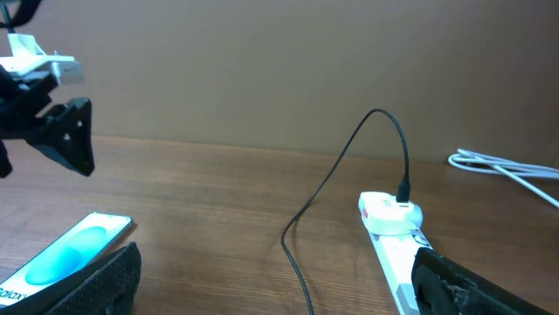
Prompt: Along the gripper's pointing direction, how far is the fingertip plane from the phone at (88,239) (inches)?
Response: Around 7.9 in.

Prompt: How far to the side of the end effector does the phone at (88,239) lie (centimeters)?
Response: Left 23.5 cm.

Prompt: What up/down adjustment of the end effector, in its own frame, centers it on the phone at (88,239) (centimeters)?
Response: Down 16.7 cm.

